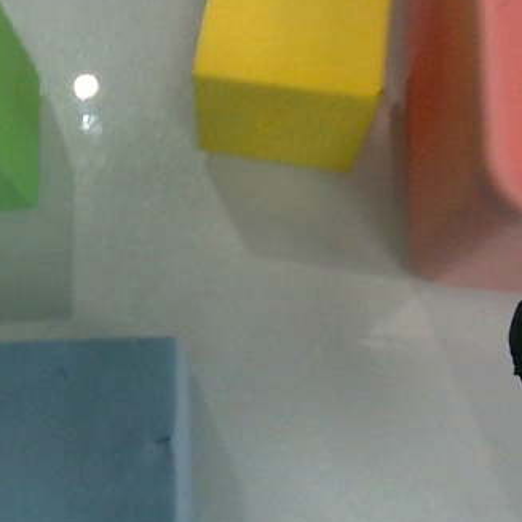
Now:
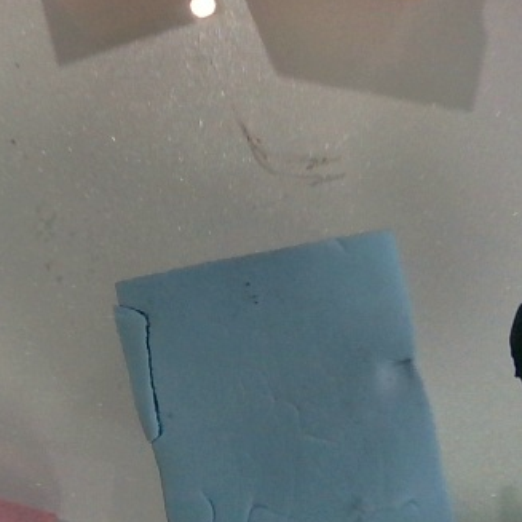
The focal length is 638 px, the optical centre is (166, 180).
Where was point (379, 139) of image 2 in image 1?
out of view
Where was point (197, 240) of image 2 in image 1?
out of view
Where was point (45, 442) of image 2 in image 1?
out of view
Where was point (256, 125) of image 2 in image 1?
out of view
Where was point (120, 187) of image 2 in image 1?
out of view
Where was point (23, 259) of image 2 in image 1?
out of view
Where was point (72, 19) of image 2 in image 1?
out of view
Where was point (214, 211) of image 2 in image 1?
out of view
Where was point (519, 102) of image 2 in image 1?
out of view
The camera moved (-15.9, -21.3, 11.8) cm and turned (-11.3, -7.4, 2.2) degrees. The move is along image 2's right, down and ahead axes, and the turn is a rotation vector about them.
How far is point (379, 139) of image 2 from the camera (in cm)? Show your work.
In image 1: out of view, so can't triangulate
Estimated depth ≈ 19.1 cm
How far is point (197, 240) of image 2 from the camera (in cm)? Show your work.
In image 1: out of view, so can't triangulate
Estimated depth ≈ 19.7 cm
